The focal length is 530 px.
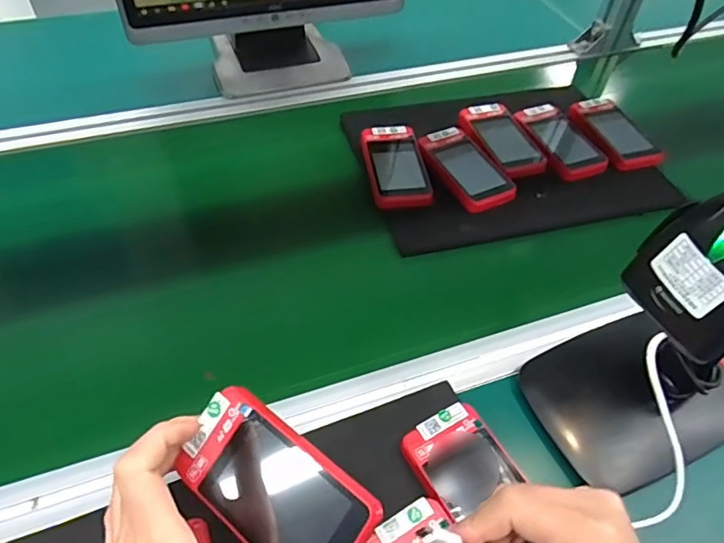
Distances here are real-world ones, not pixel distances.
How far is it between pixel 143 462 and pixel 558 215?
0.499 metres

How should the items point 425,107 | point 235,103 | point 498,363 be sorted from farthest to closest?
point 425,107 > point 235,103 > point 498,363

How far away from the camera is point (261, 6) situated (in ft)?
2.291

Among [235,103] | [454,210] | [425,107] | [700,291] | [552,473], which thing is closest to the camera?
[700,291]

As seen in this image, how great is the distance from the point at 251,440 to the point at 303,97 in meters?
0.516

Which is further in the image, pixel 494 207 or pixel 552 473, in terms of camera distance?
pixel 494 207

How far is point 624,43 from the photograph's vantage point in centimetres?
84.2

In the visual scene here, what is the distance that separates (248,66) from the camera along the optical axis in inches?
28.68

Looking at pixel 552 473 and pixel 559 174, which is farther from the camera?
pixel 559 174

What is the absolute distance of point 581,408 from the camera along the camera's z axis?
1.435ft

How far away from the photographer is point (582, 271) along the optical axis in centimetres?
69.6

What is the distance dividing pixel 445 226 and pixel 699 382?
272mm

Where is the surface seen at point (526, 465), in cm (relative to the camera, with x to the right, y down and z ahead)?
(13.2, 15.6, 42.5)

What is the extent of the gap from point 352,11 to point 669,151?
57.9 cm

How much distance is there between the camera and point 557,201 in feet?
1.979

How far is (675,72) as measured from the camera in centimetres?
82.6

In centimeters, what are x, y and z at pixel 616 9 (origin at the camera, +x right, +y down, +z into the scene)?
(38.6, -39.7, 80.2)

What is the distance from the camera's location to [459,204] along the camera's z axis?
57.7 cm

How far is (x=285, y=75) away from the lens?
0.734 metres

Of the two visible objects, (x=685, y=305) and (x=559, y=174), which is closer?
(x=685, y=305)

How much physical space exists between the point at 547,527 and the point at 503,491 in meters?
0.025

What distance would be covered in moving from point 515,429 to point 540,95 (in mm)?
523

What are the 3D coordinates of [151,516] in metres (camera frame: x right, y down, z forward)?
(-0.102, 0.118, 0.255)
